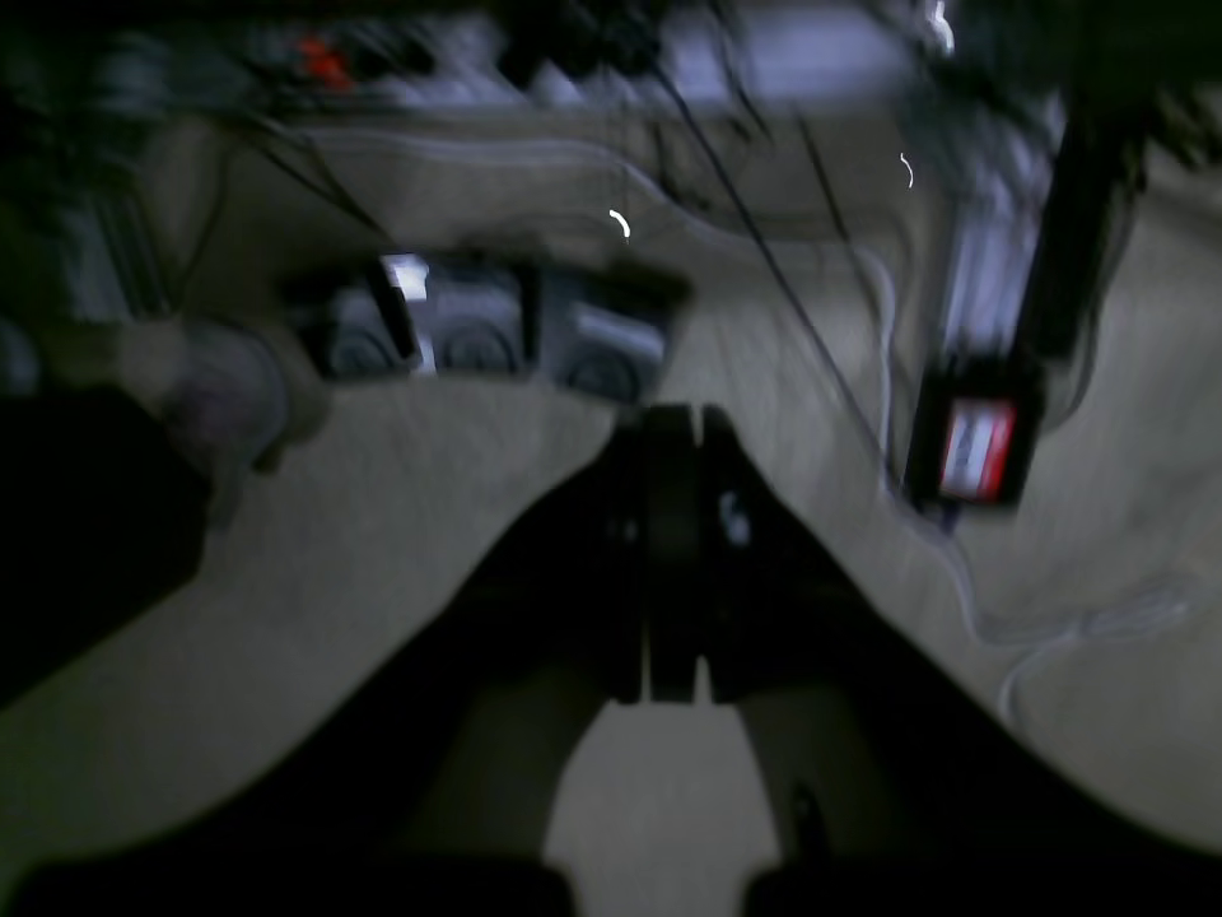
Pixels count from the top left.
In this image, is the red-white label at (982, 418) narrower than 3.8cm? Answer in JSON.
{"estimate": false}
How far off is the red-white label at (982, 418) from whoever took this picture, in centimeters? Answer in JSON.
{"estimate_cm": 59.6}
